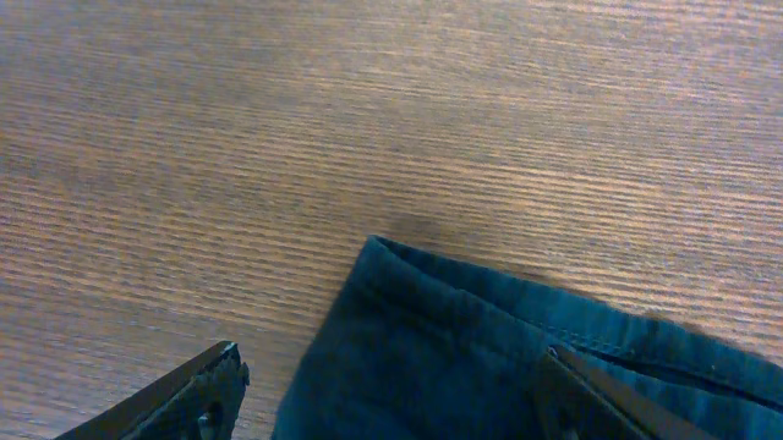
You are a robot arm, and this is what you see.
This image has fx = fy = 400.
[request] The navy garment seen at (438, 331) within 0.01 metres of the fingers' ends? Return a boolean.
[reply] False
